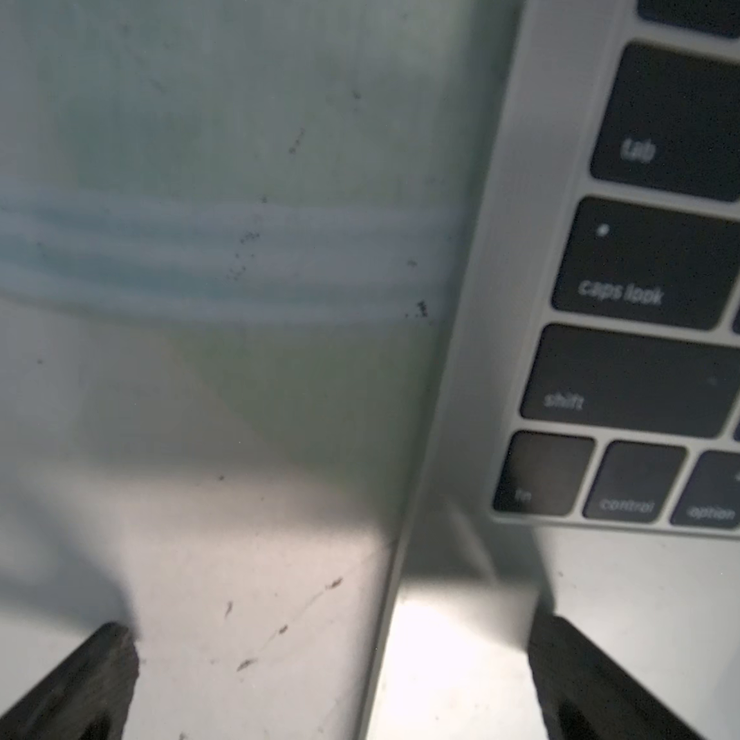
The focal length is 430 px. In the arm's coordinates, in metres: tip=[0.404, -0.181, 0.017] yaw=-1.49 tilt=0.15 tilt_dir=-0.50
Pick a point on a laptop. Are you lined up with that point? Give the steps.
Laptop: pixel (691, 473)
Going straight down, the gripper lands at: (331, 617)
Error right in the image ~ 0.072 m
Error up in the image ~ 0.034 m
Image right, in the arm's axes = (cos(yaw), sin(yaw)) = (cos(-1.49), sin(-1.49)) = (0.081, -0.997)
Image up, in the arm's axes = (-sin(yaw), cos(yaw)) = (0.997, 0.081)
Move = error right * image right + error up * image up = 0.072 * (0.081, -0.997) + 0.034 * (0.997, 0.081) = (0.040, -0.069) m
Target = tip + move = (0.404, -0.181) + (0.040, -0.069) = (0.444, -0.250) m
Length of the move = sqrt(0.040**2 + (-0.069)**2) = 0.080 m
Lined up (within 0.02 m)? 0.080 >= 0.02, so no
